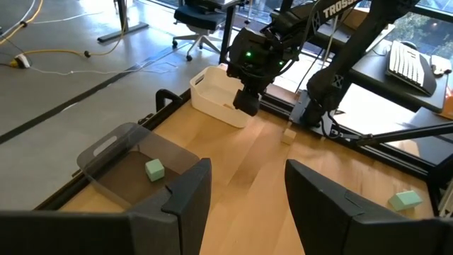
<question>Estimate the left/right move needed to align the gripper with the small teal block at pixel (153, 166). Measure in cm. Roughly is fine. Don't use digits.</question>
<answer>Left: seventeen centimetres.</answer>
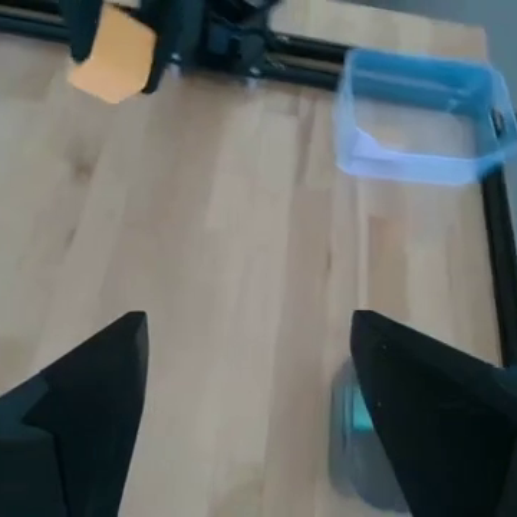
<question>Estimate the left/right move needed to align the gripper with the orange block at pixel (111, 76). Measure in cm. Roughly is fine. Don't use digits.</question>
<answer>Left: six centimetres.</answer>
